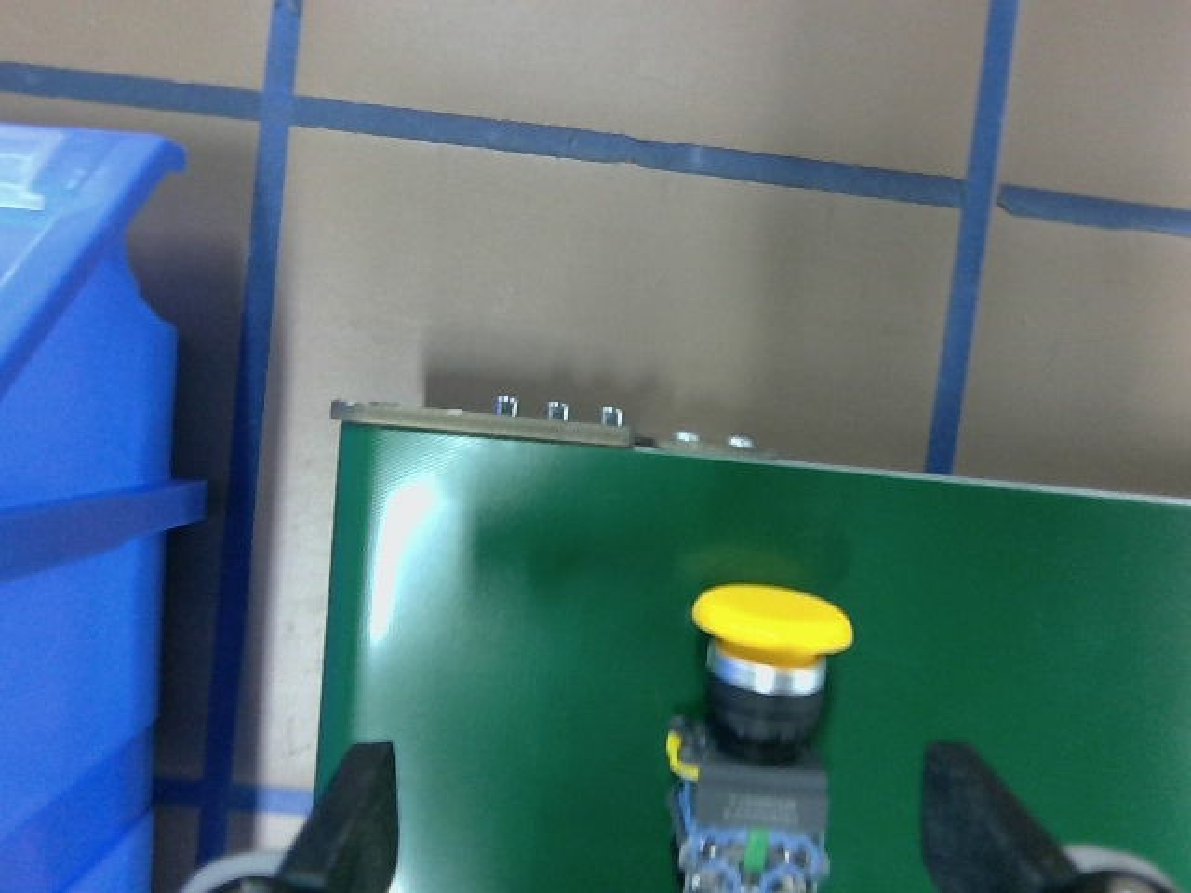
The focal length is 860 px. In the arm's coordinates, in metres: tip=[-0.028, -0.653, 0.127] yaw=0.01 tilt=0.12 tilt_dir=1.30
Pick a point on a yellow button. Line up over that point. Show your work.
Yellow button: at (763, 624)
Spot straight below the gripper: (639, 660)
Error right in the image ~ 0.032 m
Error up in the image ~ 0.011 m
Image right, in the arm's axes = (cos(yaw), sin(yaw)) = (cos(0.01), sin(0.01)) = (1.000, 0.010)
Image up, in the arm's axes = (-sin(yaw), cos(yaw)) = (-0.010, 1.000)
Move = error right * image right + error up * image up = 0.032 * (1.000, 0.010) + 0.011 * (-0.010, 1.000) = (0.032, 0.011) m
Target = tip + move = (-0.028, -0.653) + (0.032, 0.011) = (0.004, -0.642) m
Distance to move = sqrt(0.032**2 + 0.011**2) = 0.034 m
Lined up to begin with (within 0.02 m)? 0.034 >= 0.02, so no
